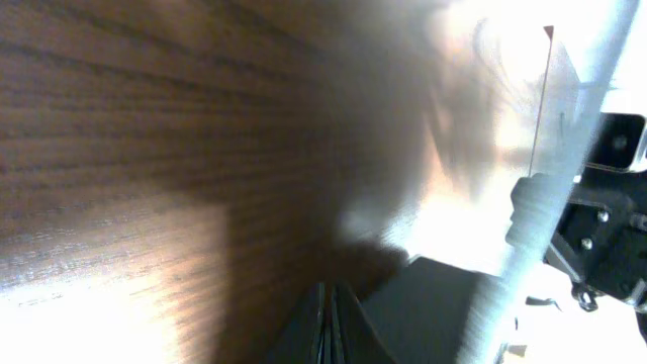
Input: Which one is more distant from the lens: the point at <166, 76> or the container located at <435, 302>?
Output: The container located at <435, 302>.
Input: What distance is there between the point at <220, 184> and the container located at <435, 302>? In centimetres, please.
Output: Roughly 14 cm.
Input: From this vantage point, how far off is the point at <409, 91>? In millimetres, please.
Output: Roughly 243 mm.
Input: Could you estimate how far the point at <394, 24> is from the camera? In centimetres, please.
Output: Roughly 21 cm.
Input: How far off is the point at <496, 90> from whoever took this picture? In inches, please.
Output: Roughly 17 in.
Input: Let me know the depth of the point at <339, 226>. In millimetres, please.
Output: Roughly 198 mm.
